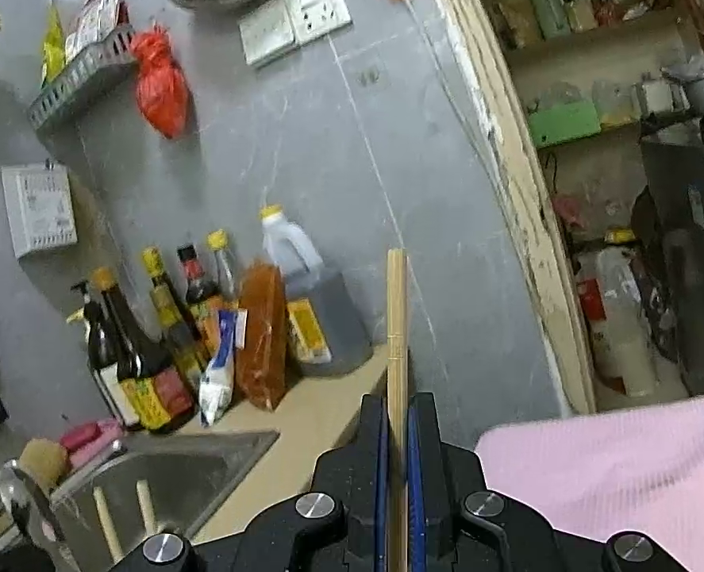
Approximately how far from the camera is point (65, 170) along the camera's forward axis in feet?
2.43

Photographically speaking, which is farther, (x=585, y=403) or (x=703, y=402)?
(x=585, y=403)

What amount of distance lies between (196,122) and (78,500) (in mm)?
610

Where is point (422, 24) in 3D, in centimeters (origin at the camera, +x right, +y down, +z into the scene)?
(8.6, -33.7, 55.9)

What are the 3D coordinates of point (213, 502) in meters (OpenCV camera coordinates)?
(-0.140, 0.214, 0.439)

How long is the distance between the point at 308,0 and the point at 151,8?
31.6cm

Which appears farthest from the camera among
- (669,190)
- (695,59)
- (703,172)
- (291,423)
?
(695,59)

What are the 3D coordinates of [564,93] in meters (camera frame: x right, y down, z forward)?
(0.786, -0.726, 1.600)

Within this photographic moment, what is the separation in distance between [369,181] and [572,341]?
362 mm

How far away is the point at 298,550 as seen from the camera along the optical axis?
69 millimetres

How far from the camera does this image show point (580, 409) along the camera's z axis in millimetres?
661

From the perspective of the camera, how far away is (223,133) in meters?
0.72

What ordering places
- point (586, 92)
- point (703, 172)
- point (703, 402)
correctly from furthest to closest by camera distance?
point (586, 92) → point (703, 172) → point (703, 402)

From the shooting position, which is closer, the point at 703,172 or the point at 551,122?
the point at 703,172

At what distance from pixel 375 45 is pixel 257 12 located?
190mm

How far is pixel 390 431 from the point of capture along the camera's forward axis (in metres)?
0.11

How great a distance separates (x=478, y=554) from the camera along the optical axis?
70 millimetres

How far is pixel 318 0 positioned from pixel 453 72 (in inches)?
8.43

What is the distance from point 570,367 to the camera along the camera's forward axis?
642 millimetres

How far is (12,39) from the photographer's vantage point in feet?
2.30

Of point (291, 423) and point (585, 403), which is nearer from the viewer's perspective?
point (291, 423)

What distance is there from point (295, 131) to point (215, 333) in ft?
1.11

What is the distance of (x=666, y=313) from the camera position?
1356mm
